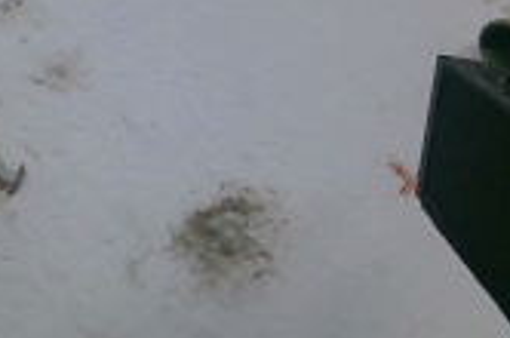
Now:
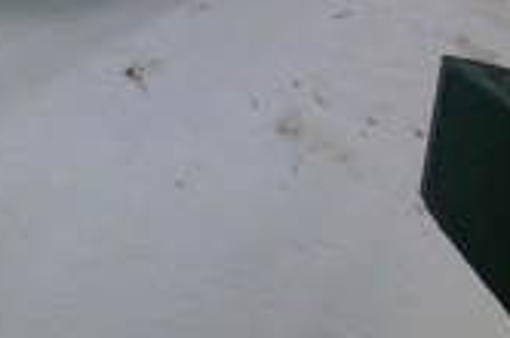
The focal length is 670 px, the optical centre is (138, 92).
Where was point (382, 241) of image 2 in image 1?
[457, 15]
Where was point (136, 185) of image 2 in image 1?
out of view
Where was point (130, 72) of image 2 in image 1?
out of view
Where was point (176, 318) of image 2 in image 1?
[303, 40]
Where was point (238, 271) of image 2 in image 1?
[348, 21]
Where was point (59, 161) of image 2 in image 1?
out of view
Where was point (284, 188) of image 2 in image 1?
out of view
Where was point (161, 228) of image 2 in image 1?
out of view
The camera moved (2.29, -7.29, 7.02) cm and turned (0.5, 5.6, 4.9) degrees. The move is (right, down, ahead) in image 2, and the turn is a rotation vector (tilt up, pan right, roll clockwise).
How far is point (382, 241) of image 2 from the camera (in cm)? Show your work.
Match in image 1: (457, 15)
Lens distortion: small
Corrected for the turn = (457, 15) rotated by (-0.5, -5.6, -4.9) degrees = (373, 1)
Shift in y = 1 - 241 = -240 px
Pixels from centre = 1 - 92 = -91 px
Depth = (focal length · move down - pixels from centre · move ahead) / shift = (670 · (-7.29) - (-91) · 7.02) / (-240) = (-4884.3 - (-638.82)) / (-240) = -4245.48 / (-240) = 17.7 cm
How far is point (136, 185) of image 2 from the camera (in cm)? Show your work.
Match in image 1: out of view, so can't triangulate
Depth by eye ≈ 18.4 cm
